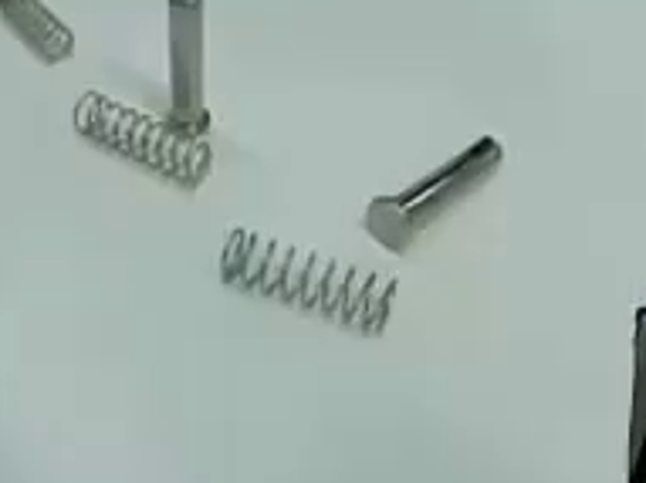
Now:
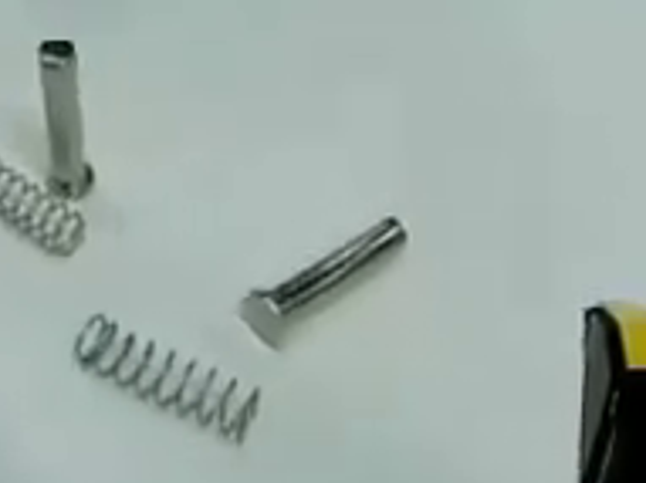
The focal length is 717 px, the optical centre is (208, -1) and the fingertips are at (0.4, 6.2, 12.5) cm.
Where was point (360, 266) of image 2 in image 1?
[465, 177]
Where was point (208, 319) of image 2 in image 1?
[333, 231]
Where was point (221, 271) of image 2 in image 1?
[335, 193]
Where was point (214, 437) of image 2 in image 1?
[352, 331]
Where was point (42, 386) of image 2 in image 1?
[174, 308]
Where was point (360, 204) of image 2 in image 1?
[453, 131]
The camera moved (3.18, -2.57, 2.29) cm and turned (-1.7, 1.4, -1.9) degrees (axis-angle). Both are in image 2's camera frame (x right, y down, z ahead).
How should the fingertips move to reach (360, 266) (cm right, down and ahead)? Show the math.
Same point in image 1: (465, 177)
Lens distortion: noticeable, but triangulation still works here
Without the rotation = (465, 177) rotated by (1.7, -1.4, 1.9) degrees = (438, 161)
Disparity in y = 161 - 266 = -105 px
Pixels from centre = 161 - (-1) = 162 px
Depth = (focal length * move down - pixels from centre * move ahead) / disparity = (717 * (-2.57) - 162 * 2.29) / (-105) = (-1842.69 - 370.98) / (-105) = -2213.67 / (-105) = 21.1 cm
Right of the camera: about 4.8 cm
Down from the camera: about 8.4 cm
From the fingertips = (right, down, depth) - fingertips = (4.8, 8.4, 21.1) - (0.4, 6.2, 12.5) = (4.4, 2.2, 8.6) cm
Would the fingertips close on that exact spot? no
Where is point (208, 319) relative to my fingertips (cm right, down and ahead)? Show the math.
Same point in image 1: (333, 231)
Lens distortion: too large to triangulate
Depth: about 19.7 cm
Right of the camera: about 0.0 cm
Down from the camera: about 9.5 cm
From the fingertips = (right, down, depth) - fingertips = (0.0, 9.5, 19.7) - (0.4, 6.2, 12.5) = (-0.4, 3.3, 7.2) cm
Would the fingertips close on that exact spot? no
